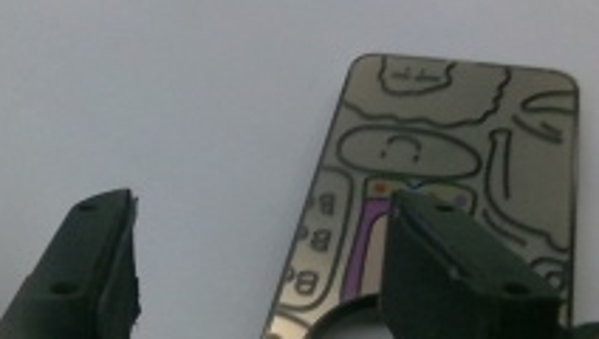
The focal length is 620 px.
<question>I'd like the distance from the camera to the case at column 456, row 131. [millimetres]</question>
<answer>About 216mm</answer>
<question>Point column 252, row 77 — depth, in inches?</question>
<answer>About 10.2in</answer>
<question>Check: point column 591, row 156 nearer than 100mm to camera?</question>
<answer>No</answer>
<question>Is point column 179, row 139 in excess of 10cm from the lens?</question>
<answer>Yes</answer>
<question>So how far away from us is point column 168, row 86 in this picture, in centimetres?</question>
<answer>About 26.0cm</answer>
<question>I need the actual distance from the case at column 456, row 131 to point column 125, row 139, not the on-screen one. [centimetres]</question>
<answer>About 12.4cm</answer>
